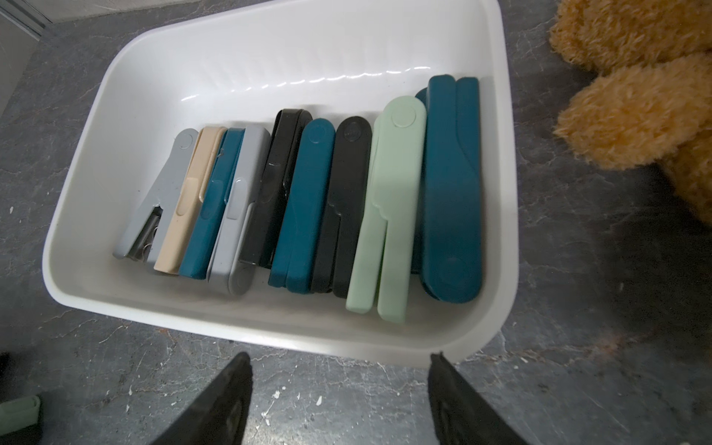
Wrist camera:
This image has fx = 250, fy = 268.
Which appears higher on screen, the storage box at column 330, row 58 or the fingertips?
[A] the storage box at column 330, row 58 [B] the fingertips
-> A
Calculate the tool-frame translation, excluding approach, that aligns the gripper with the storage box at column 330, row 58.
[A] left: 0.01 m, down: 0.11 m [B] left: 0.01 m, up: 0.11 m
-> B
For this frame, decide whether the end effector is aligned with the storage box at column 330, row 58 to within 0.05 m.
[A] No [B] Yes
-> A
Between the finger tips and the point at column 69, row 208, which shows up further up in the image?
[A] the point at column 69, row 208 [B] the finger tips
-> A
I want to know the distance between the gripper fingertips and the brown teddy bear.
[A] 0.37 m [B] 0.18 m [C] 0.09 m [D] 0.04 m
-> B
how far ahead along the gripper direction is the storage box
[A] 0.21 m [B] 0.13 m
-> A
